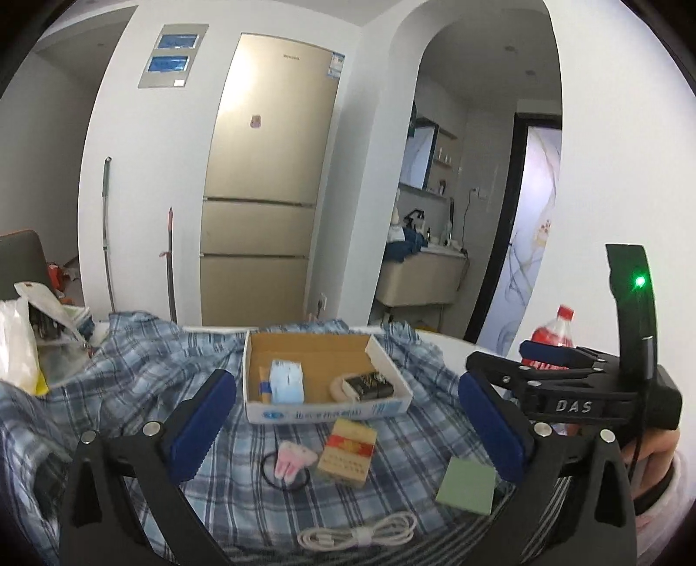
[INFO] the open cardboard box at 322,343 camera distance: 19.9 inches.
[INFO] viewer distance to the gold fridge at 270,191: 42.7 inches.
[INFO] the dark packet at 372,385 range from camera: 15.0 inches.
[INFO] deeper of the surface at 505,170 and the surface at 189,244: The surface at 505,170.
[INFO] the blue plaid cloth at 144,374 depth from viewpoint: 12.0 inches.
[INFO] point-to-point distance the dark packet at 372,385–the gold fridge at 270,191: 38.9 inches.
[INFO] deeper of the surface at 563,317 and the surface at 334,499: The surface at 563,317.
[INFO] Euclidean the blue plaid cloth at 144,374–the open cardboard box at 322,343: 12.9 inches.
